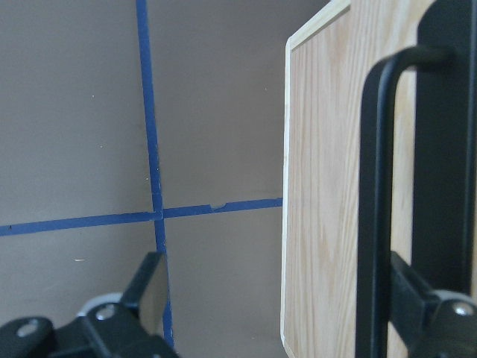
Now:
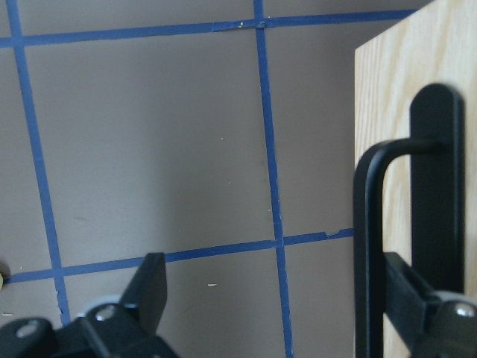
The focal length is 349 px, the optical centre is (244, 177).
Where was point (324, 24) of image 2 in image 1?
out of view
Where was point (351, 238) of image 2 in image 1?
[239, 211]
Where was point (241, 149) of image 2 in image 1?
[114, 109]
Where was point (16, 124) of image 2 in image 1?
out of view
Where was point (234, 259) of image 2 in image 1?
[105, 231]
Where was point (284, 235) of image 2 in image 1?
[164, 207]
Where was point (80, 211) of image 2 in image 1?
out of view
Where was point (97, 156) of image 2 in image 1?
out of view
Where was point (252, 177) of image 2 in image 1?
[127, 140]
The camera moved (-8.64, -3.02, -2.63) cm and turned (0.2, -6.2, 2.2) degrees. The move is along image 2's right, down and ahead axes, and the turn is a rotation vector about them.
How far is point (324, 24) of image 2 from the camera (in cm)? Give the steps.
Match in image 1: out of view, so can't triangulate
Depth ≈ 36.9 cm
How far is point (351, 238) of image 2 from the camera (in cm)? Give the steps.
Match in image 1: (239, 211)
Lens distortion: small
Corrected for the turn = (239, 211) rotated by (-0.2, 6.2, -2.2) degrees = (278, 212)
Shift in x = 278 - 351 = -73 px
Pixels from centre = 278 - 244 = 34 px
Depth = (focal length × move right - pixels from centre × move ahead) / shift = (349 × (-8.64) - 34 × (-2.63)) / (-73) = (-3015.36 - (-89.42)) / (-73) = -2925.94 / (-73) = 40.1 cm
